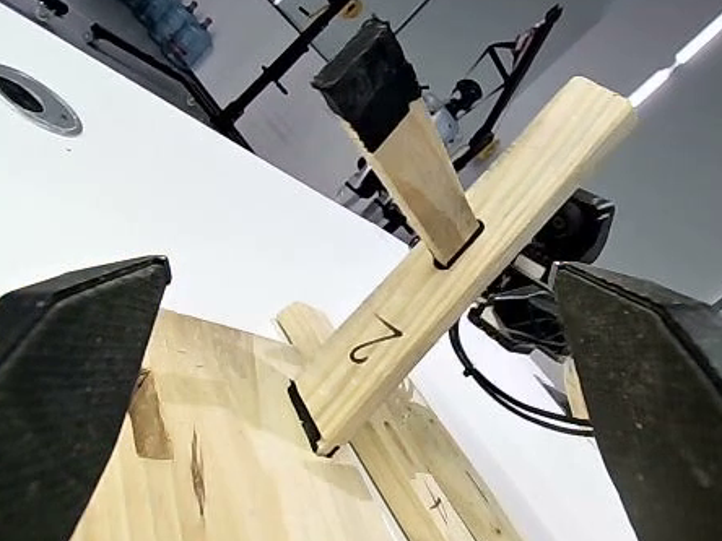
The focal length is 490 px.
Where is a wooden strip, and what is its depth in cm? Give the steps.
Position in the image: (378, 346)
Opposite edges: (310, 420), (609, 92)
Size in pixels = √((609 - 310)² + (420 - 92)²) = 444 px
Physical size ≈ 23.0 cm
Distance = focal length · physical size / size in pixels = 490 · 23.0 / 444 = 25.4 cm
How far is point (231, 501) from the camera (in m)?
0.176
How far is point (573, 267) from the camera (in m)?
0.094
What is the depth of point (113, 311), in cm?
7.9
